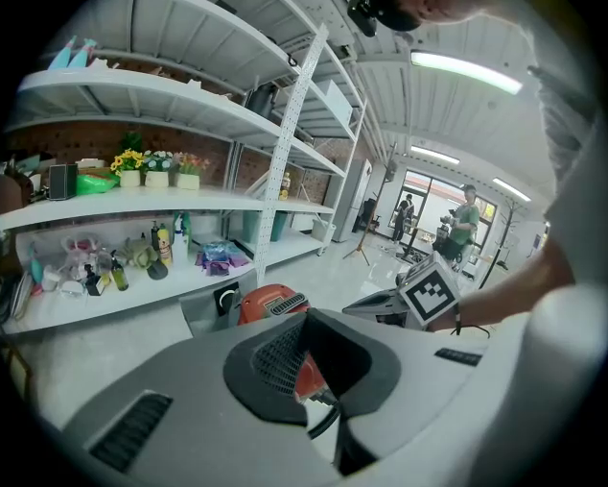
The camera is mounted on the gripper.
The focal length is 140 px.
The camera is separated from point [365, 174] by 7.4 feet.
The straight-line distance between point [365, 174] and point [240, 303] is 8.6 feet.
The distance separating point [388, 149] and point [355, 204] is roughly 11.0 feet.
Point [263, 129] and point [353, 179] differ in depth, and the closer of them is point [263, 129].
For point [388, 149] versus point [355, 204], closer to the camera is point [355, 204].
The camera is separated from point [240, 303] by 1.2 feet.
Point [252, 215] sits 3.7 feet from the camera.
